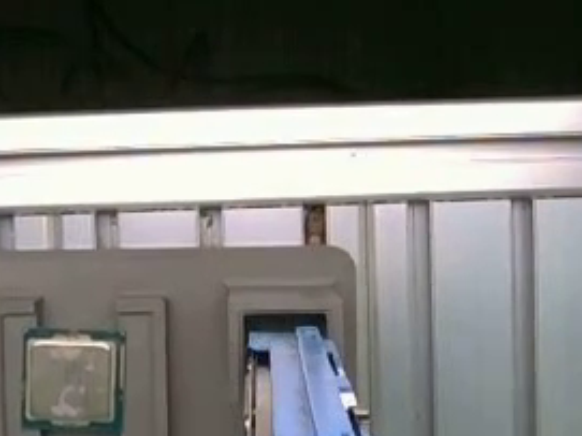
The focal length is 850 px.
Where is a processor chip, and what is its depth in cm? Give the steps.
Position in the image: (69, 383)
Endpoints: (22, 380), (121, 380)
Size in pixels = 121 − 22 = 99 px
Physical size ≈ 3.6 cm
Distance from the camera = focal length × physical size / size in pixels = 850 × 3.6 / 99 = 30.9 cm
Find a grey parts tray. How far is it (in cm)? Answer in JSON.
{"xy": [187, 282], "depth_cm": 32.1}
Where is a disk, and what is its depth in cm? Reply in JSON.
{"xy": [297, 379], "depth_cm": 20.3}
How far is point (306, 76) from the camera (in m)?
1.151
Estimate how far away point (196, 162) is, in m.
0.328
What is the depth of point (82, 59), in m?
1.149
